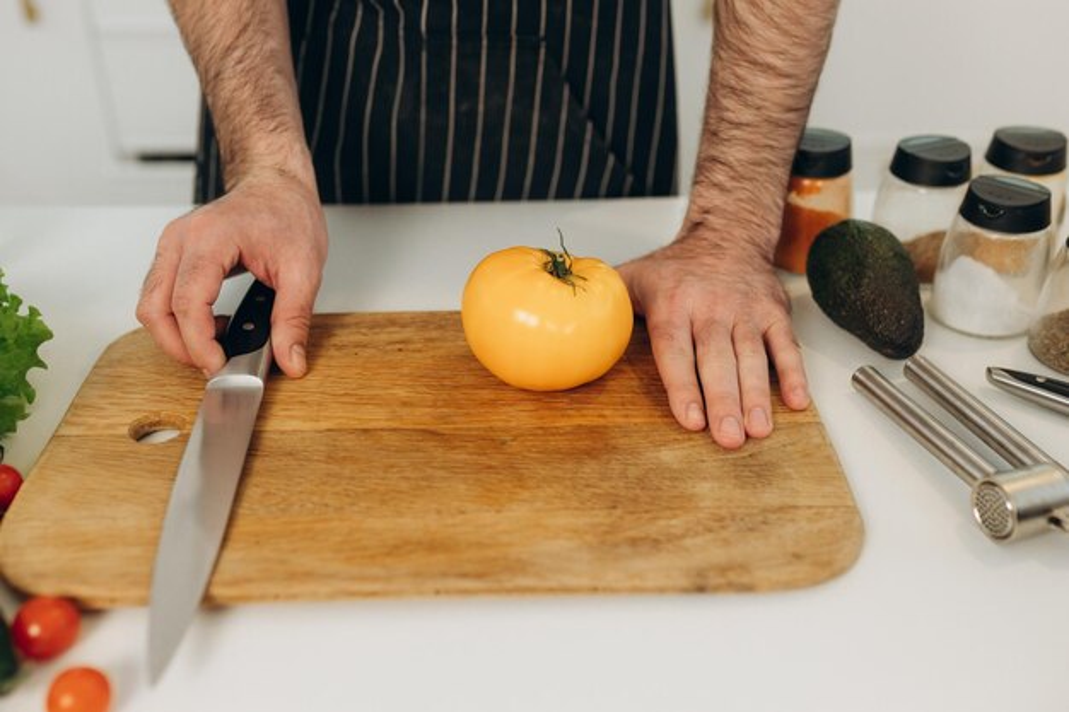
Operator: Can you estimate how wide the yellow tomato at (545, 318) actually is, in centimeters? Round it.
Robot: Looks like 10 centimeters.
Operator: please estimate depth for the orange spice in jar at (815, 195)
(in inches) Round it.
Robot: Around 43 inches.
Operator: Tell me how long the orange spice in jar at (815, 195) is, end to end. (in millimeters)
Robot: Approximately 105 millimeters.
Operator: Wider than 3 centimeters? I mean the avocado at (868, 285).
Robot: Yes
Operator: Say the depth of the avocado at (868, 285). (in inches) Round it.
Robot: The avocado at (868, 285) sits about 39 inches away.
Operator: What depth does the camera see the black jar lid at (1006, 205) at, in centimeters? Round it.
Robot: The depth is 96 centimeters.
